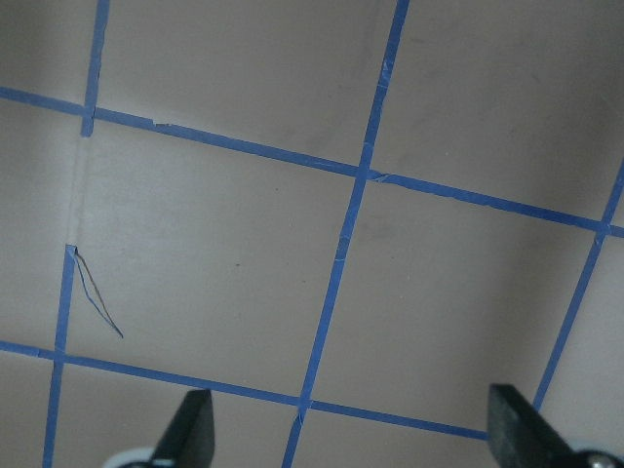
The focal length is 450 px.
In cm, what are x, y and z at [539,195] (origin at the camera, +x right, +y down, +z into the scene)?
(21.0, -3.6, 42.2)

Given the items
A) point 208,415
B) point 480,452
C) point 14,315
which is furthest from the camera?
point 480,452

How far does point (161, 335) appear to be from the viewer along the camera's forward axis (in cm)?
44.2

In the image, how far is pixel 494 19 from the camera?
1.266 feet

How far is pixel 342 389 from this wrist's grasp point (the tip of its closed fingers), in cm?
31.8

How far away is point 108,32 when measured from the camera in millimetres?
380

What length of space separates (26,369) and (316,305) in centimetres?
29.3

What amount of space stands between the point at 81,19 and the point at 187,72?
3.77 inches

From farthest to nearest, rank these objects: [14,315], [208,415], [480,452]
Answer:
[480,452], [14,315], [208,415]

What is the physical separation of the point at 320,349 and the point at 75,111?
31.2 cm

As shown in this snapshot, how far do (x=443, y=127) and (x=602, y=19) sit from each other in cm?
16.2

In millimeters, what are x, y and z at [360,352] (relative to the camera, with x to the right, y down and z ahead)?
(46, 118, 452)

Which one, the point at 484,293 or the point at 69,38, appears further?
the point at 484,293

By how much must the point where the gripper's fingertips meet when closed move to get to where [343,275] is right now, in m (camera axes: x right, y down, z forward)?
(0.017, -0.018, 0.273)

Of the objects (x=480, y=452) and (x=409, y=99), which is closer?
(x=409, y=99)

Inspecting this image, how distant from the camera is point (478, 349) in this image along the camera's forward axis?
45.5 centimetres

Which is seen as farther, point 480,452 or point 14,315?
point 480,452

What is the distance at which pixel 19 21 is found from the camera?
0.376 meters

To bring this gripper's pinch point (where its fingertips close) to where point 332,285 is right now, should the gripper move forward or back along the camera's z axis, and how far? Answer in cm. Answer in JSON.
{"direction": "forward", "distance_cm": 27.5}

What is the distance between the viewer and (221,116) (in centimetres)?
39.7

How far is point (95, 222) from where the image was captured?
0.415 meters

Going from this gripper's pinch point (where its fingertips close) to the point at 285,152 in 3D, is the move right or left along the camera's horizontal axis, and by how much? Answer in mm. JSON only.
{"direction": "left", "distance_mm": 38}

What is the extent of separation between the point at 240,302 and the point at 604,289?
0.357 m

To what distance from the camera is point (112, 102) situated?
392 mm

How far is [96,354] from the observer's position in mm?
445

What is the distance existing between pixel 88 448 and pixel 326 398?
25.3 cm

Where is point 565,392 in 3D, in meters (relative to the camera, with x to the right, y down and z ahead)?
(0.261, 0.165, 0.470)
